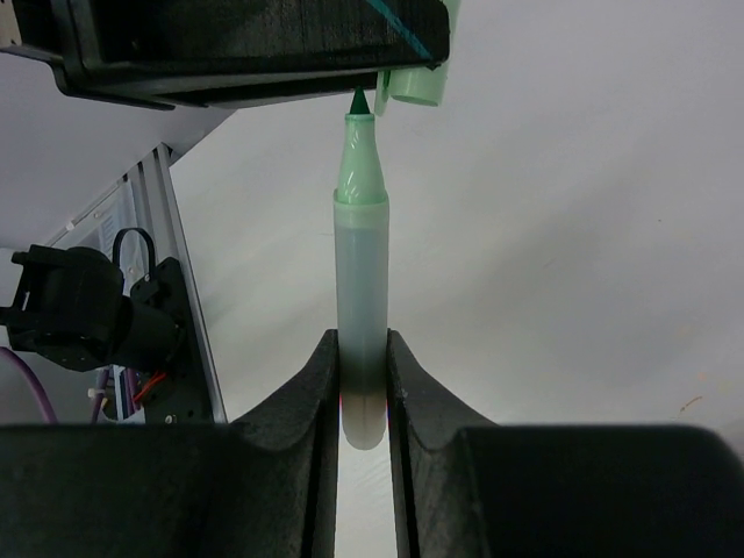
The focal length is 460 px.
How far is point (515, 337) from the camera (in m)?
0.308
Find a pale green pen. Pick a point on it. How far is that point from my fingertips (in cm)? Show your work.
Where the fingertips would meet: at (363, 343), depth: about 14.9 cm
Pale green pen: at (360, 197), depth: about 10.7 cm
Ahead = object depth - fingertip depth = 10.7 - 14.9 = -4.2 cm
Right of the fingertips: about 0.0 cm
Down from the fingertips: about -4.0 cm
Straight-line distance = sqrt(ahead^2 + right^2 + down^2) = sqrt((-4.2)^2 + 0.0^2 + (-4.0)^2) = 5.8 cm
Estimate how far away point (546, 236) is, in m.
0.324
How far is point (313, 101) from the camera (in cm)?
50.5
